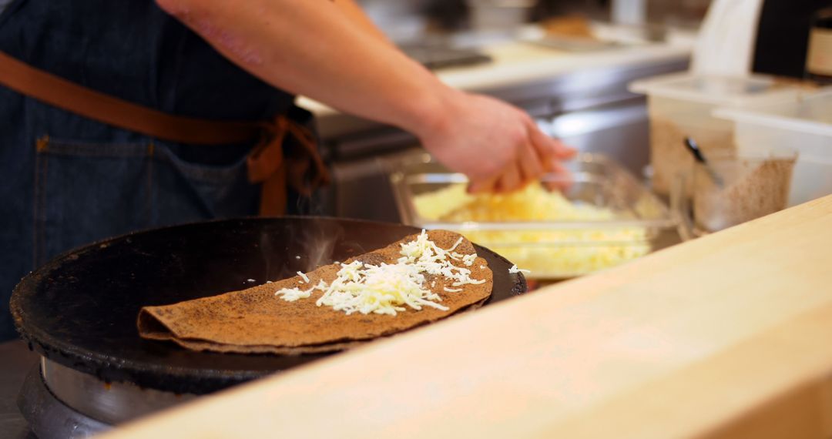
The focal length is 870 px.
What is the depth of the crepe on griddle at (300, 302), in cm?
70.9
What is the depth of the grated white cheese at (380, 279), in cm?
77.2
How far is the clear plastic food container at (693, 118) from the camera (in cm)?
150.4
